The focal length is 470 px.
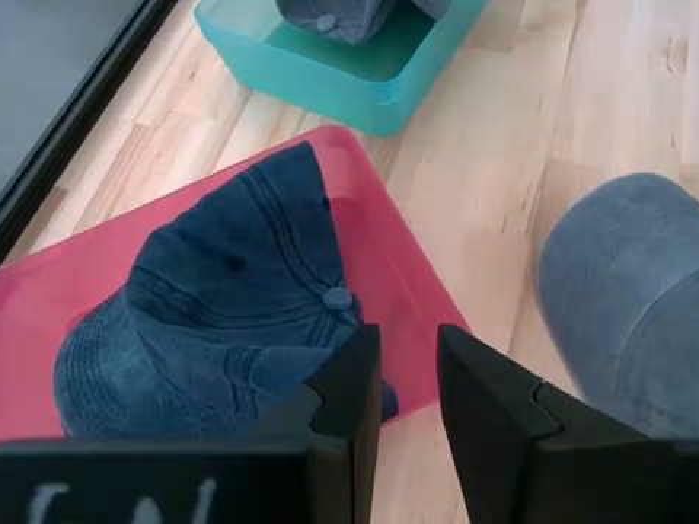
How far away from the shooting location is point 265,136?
397mm

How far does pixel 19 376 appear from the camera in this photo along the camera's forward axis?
11.10 inches

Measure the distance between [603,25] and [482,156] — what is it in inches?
7.02

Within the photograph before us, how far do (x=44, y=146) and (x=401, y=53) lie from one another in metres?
0.314

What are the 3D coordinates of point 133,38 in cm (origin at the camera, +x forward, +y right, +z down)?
(45.3, -20.4, -21.1)

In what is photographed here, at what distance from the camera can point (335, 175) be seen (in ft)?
1.133

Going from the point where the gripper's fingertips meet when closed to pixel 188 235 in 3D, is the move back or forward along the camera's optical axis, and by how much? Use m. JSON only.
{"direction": "forward", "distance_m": 0.141}

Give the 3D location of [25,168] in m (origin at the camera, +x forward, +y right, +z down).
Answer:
(0.393, -0.264, -0.077)

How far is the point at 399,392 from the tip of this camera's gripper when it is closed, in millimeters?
196

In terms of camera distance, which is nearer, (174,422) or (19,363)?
(174,422)

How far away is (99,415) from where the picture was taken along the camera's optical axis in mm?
246

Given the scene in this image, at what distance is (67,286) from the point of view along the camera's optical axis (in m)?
0.306

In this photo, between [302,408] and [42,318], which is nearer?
[302,408]

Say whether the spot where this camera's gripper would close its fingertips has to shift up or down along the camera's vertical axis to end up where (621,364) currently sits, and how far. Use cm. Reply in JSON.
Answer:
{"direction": "down", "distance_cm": 3.8}

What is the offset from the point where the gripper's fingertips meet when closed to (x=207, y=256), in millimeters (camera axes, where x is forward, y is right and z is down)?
(146, -90, -23)

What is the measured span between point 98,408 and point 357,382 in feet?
0.733

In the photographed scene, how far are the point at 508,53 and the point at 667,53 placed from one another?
0.427 ft

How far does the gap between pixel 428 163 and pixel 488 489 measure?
31.5 cm

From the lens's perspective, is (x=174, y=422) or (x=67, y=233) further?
(x=67, y=233)

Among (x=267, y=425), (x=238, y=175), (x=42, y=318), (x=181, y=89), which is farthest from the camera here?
(x=181, y=89)

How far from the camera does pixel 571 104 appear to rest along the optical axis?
372 mm

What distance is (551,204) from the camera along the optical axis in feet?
1.106

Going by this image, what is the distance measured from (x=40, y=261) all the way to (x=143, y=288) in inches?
4.37

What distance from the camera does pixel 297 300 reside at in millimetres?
276

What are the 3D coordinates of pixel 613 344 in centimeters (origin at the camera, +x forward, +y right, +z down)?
(26.3, 15.2, 4.7)

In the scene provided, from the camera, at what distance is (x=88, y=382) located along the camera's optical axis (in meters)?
0.254

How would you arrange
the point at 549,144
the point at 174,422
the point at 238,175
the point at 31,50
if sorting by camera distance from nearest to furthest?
the point at 174,422
the point at 238,175
the point at 549,144
the point at 31,50
